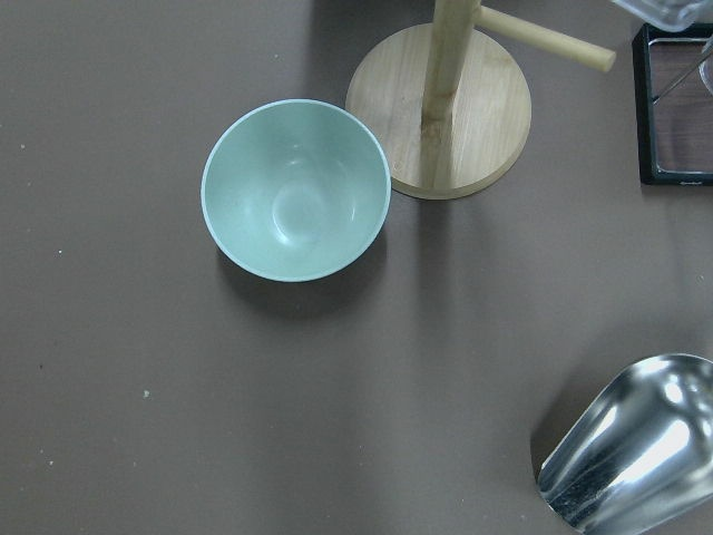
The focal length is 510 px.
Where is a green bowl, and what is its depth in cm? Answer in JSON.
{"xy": [295, 188], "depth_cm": 41.1}
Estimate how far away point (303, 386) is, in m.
0.393
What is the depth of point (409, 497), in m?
0.375
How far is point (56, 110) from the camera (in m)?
0.444
